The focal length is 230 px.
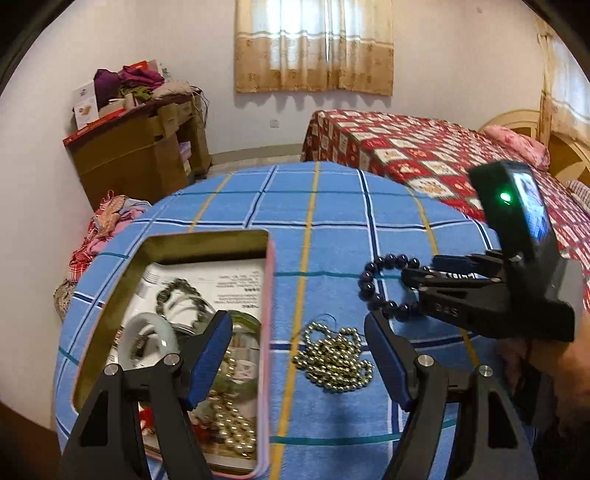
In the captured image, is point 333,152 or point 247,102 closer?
point 333,152

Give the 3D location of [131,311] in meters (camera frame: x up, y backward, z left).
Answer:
(-0.057, -0.178, 0.168)

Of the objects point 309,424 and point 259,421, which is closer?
point 259,421

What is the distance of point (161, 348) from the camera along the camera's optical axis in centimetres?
12.7

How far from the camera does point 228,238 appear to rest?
0.220 m

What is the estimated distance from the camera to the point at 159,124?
2.632ft

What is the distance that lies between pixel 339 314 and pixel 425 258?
4.94 inches

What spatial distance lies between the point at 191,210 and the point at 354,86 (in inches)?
83.25

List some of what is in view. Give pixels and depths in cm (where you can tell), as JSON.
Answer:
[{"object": "green bangle", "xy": [245, 321]}, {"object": "pink-edged tin tray", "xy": [269, 295], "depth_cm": 16.0}, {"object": "gold bead chain", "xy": [333, 356]}, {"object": "red quilt", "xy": [423, 155], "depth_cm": 51.8}, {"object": "white bangle", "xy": [151, 343]}, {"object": "dark bead bracelet", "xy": [383, 284]}]

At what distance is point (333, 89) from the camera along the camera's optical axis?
172.3 centimetres

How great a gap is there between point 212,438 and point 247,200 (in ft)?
0.977

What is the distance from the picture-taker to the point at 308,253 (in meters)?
0.249

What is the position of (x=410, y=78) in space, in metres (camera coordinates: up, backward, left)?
(1.803, -1.581, -1.154)

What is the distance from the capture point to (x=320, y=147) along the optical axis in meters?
1.144

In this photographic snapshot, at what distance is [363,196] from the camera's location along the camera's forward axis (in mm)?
321

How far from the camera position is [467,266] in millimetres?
179

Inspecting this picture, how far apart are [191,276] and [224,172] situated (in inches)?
75.78

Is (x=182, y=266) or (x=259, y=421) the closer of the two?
(x=259, y=421)
